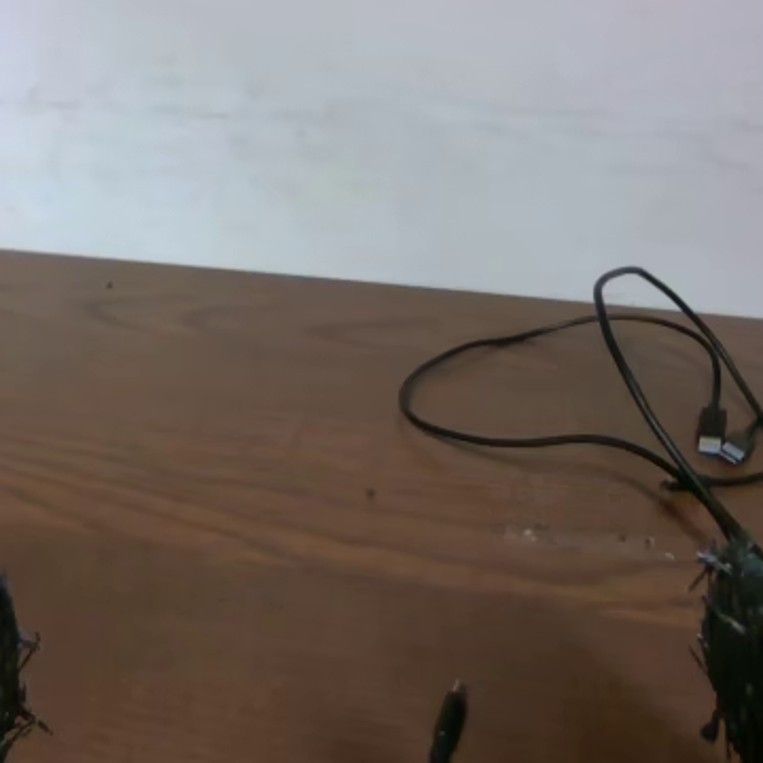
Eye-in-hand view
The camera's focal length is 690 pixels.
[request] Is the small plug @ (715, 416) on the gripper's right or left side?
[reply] Right.
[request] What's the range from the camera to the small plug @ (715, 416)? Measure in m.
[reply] 0.445 meters.
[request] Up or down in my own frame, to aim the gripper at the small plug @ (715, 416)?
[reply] Down.
